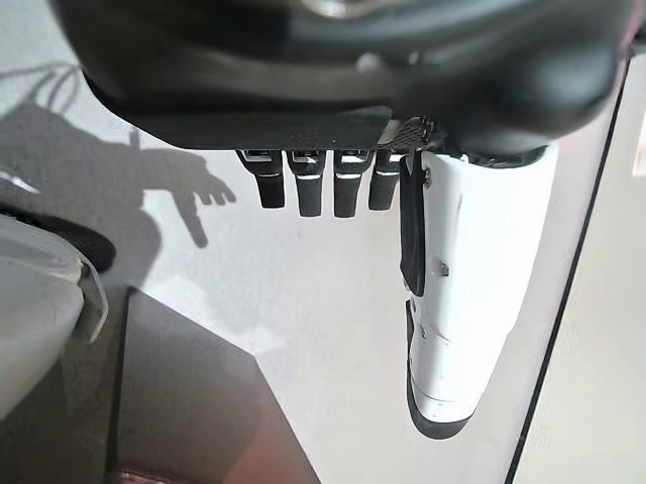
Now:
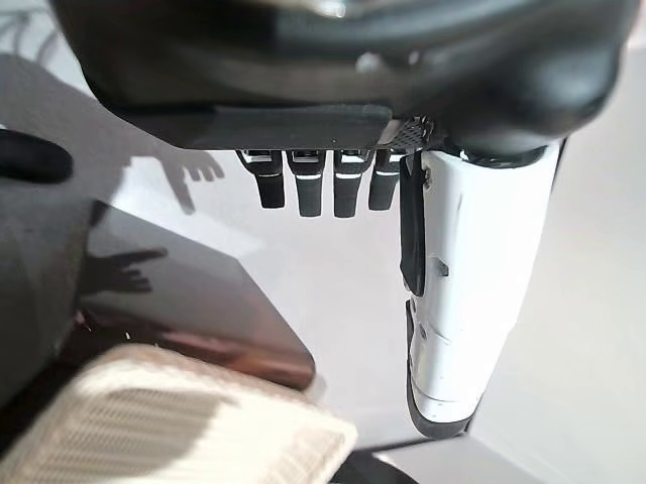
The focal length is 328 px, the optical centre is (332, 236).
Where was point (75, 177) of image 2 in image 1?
[115, 267]
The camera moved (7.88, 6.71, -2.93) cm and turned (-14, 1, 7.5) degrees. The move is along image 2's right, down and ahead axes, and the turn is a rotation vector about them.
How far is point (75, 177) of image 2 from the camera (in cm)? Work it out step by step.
Match in image 1: (115, 267)
Lens distortion: small
Without the rotation = (115, 267) rotated by (14, -1, -7.5) degrees = (108, 215)
Parallax in y = 215 - 177 = 38 px
Pixels from centre = 215 - 236 = -21 px
Depth = (focal length * move down - pixels from centre * move ahead) / parallax = (328 * 6.71 - (-21) * (-2.93)) / 38 = (2200.88 - 61.53) / 38 = 2139.35 / 38 = 56.3 cm
